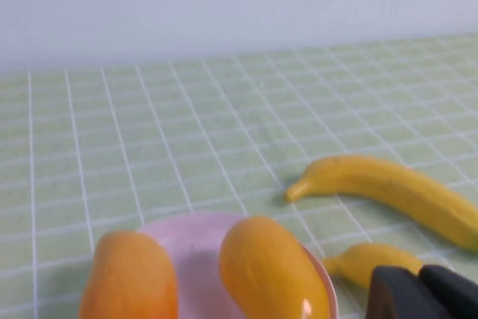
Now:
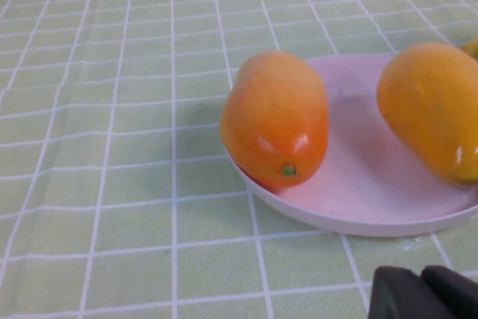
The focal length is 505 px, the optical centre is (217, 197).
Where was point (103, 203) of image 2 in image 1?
out of view
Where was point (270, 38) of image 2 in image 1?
[128, 182]
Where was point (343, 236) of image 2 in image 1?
out of view
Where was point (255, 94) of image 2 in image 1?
[108, 297]
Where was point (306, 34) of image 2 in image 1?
[161, 177]
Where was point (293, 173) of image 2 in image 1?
out of view
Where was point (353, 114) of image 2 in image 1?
[203, 273]
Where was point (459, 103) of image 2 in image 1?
[280, 293]
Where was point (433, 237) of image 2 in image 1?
out of view
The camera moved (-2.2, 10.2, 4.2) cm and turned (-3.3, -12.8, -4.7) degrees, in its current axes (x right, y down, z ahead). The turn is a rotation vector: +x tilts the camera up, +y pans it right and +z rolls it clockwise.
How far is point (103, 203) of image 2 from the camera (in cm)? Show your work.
Same point in image 1: out of view, so can't triangulate
Depth ≈ 32.6 cm
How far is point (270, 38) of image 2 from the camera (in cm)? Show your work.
Same point in image 1: (128, 182)
Lens distortion: small
Without the rotation = (128, 182) rotated by (3.3, 12.8, 4.7) degrees = (244, 151)
Parallax in y = 151 - 38 = 113 px
Pixels from centre = 151 - 197 = -46 px
Depth = (focal length * move down - pixels from centre * move ahead) / parallax = (505 * 10.2 - (-46) * 4.2) / 113 = (5151 - (-193.2)) / 113 = 5344.2 / 113 = 47.3 cm
